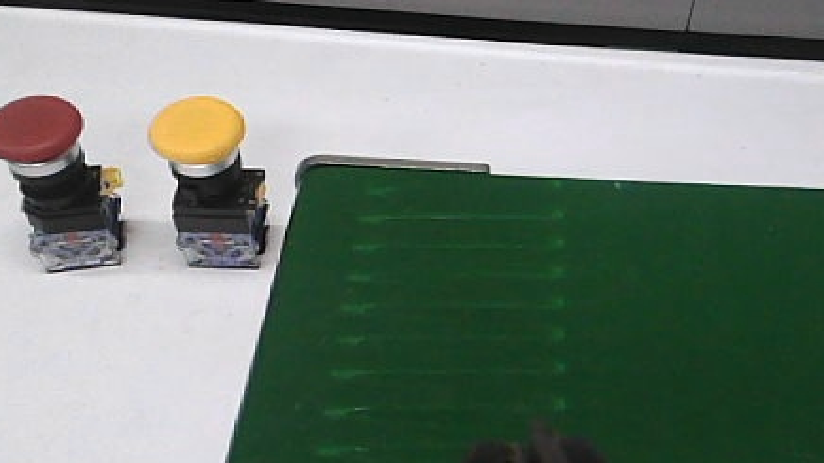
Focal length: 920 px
If some code reports x(the yellow button at x=195, y=131) < x(the red-capped button at x=33, y=131) for this photo, which way across the image, left or right, does its x-axis run? Answer: left
In a left-to-right scan of the image, is the yellow button at x=195, y=131 met before or after the midpoint? Answer: before
Would the red-capped button at x=33, y=131 get closer to the centre if the camera's view shifted right? Answer: no
